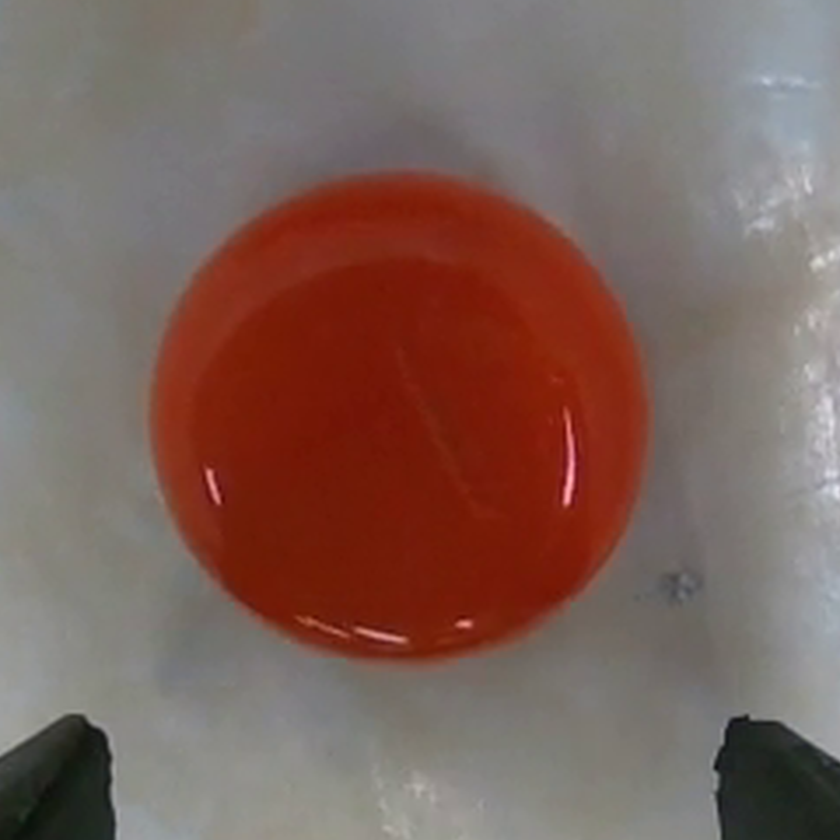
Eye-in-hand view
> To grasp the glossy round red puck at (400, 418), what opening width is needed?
4.9 cm
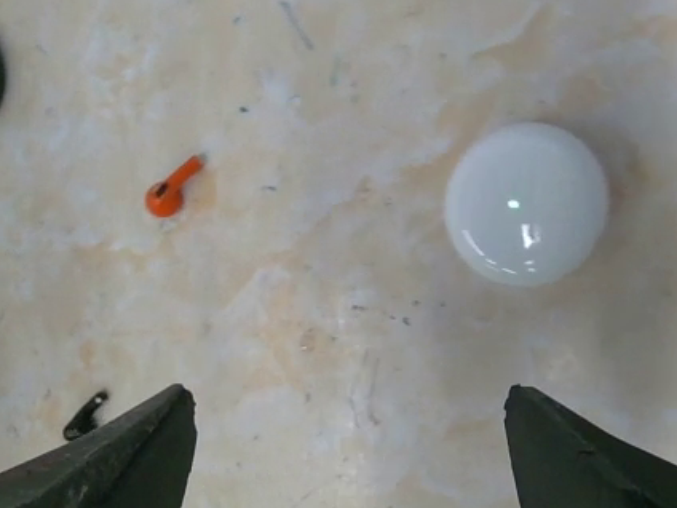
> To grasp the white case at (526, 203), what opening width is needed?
4.9 cm
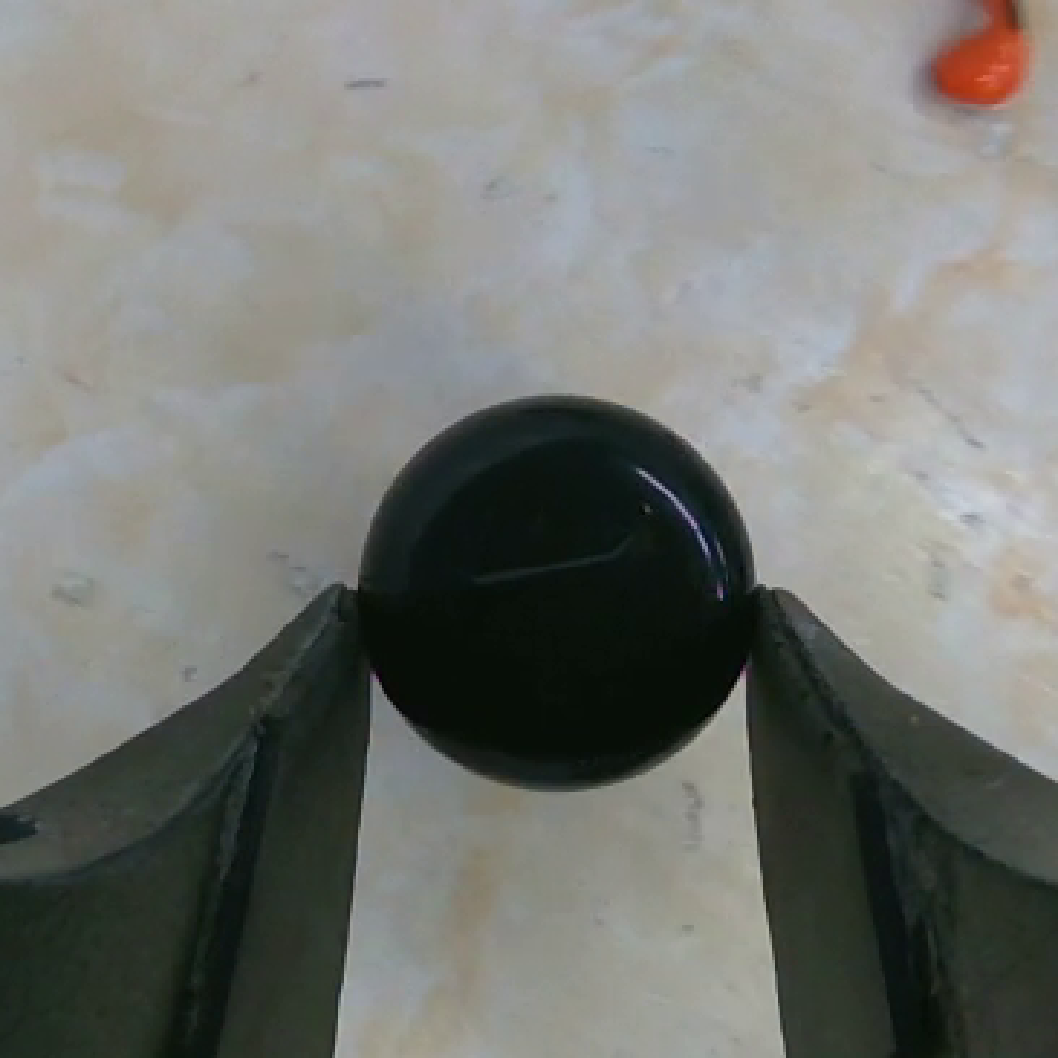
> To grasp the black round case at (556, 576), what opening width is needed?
4.7 cm
